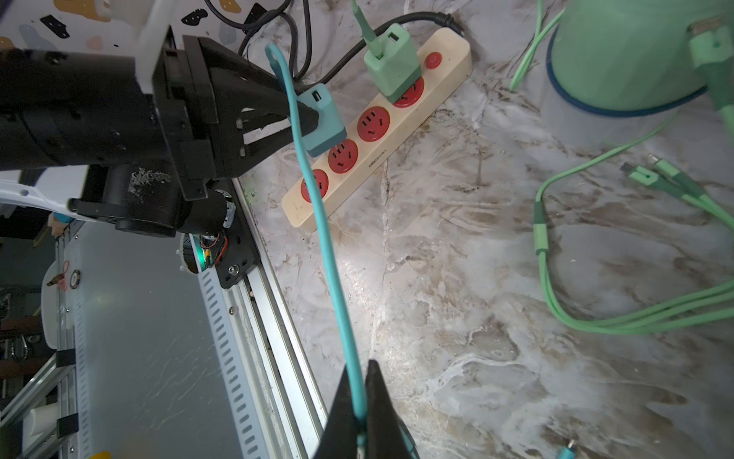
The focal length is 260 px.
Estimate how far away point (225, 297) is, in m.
0.35
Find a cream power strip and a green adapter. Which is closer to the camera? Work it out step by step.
Cream power strip: at (380, 129), depth ~ 26.2 cm
Green adapter: at (391, 59), depth ~ 22.0 cm
Comparison: 22.0 < 26.2
Answer: green adapter
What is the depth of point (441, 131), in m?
0.27
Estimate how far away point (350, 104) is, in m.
0.32
